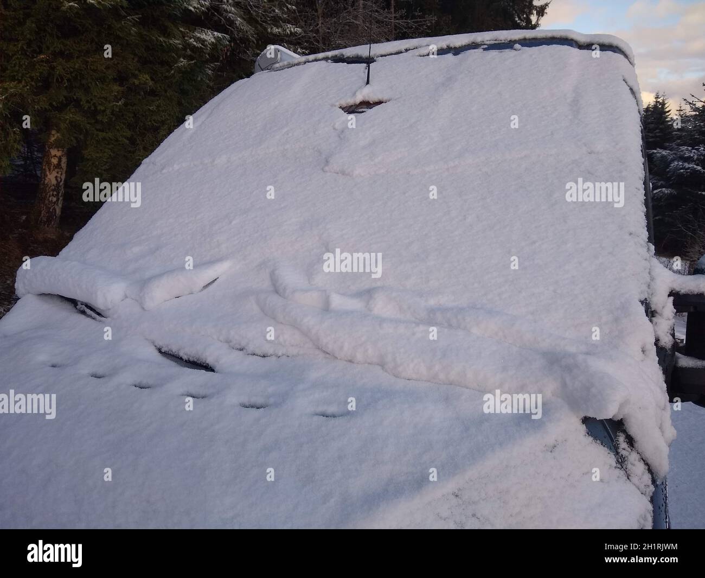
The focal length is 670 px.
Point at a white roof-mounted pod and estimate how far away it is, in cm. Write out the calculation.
Position in the image: (273, 57)
Opposite edges: (254, 64), (290, 51)
Apparent size = √((290 − 254)² + (64 − 51)²) = 38 px
Physical size ≈ 22.4 cm
Distance = focal length × physical size / apparent size = 670 × 22.4 / 38 = 394.9 cm
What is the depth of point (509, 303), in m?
2.295
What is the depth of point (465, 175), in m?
2.697
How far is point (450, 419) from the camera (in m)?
2.070
